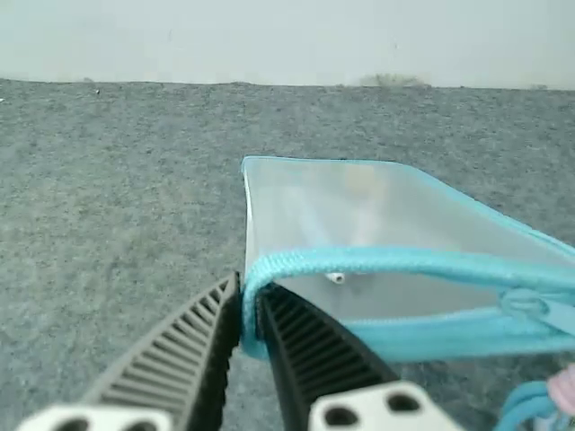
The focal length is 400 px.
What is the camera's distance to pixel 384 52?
1.384ft

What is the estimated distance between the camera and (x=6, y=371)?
217 millimetres

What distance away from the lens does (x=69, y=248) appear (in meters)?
0.281

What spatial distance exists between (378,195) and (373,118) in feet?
0.498

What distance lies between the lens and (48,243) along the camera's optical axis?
28.4 cm

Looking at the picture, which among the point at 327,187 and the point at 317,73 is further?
the point at 317,73

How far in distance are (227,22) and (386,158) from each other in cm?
21.7

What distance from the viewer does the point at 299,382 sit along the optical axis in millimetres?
84

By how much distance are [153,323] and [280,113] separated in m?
0.249

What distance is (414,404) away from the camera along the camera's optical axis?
0.073 metres

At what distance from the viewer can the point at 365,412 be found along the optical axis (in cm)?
7.0

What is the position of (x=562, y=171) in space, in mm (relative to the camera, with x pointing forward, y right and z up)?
(328, 224, 37)

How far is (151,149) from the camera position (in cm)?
36.7

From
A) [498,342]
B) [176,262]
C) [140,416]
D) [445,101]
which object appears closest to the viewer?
[140,416]

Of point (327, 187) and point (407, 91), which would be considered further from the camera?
point (407, 91)

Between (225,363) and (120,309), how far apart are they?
0.163 m

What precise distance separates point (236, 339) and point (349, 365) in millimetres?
42

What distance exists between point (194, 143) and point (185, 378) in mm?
312

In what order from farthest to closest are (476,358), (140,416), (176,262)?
(176,262), (476,358), (140,416)

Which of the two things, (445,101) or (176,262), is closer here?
(176,262)

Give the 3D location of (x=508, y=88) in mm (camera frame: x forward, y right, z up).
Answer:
(429, 234, 135)

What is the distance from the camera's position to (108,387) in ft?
0.267

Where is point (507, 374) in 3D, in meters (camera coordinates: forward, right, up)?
(0.208, 0.113, -0.081)
